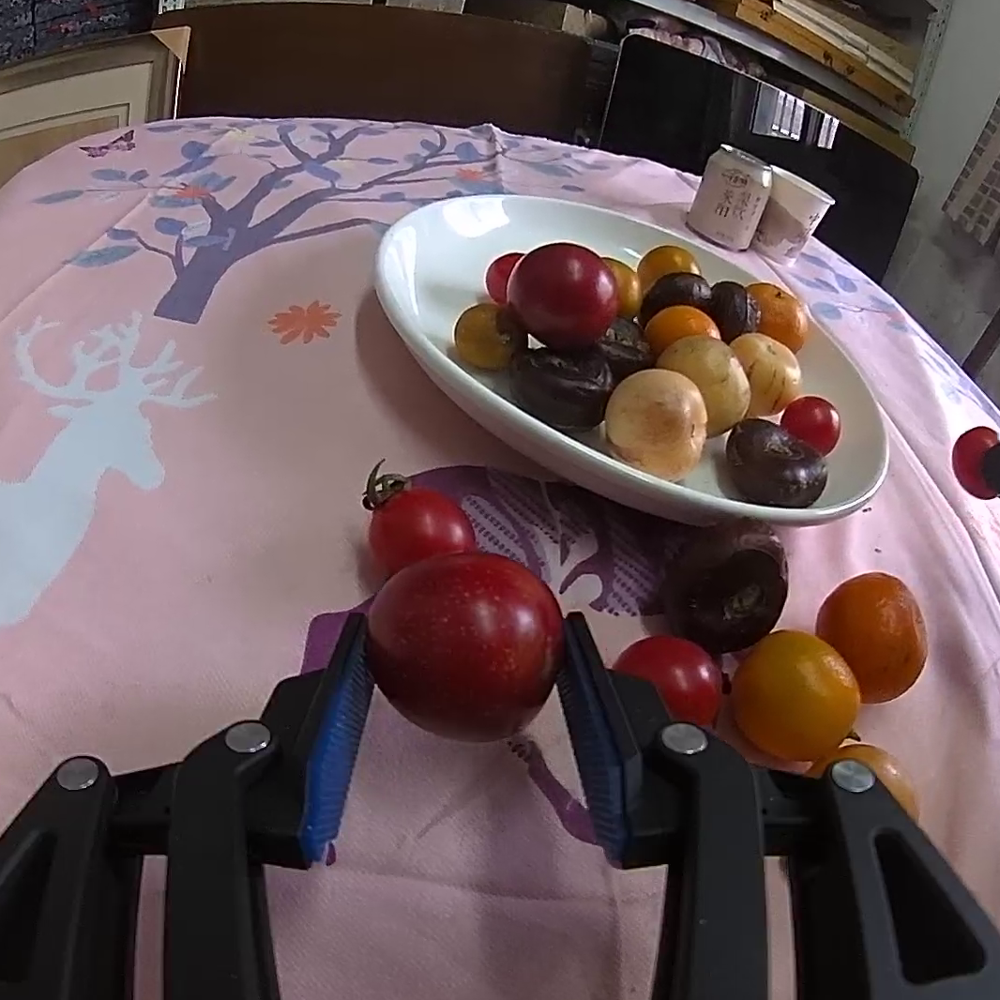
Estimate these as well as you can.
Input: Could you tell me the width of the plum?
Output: 1.4 inches
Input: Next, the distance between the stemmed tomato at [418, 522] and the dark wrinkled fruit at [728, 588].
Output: 3.5 inches
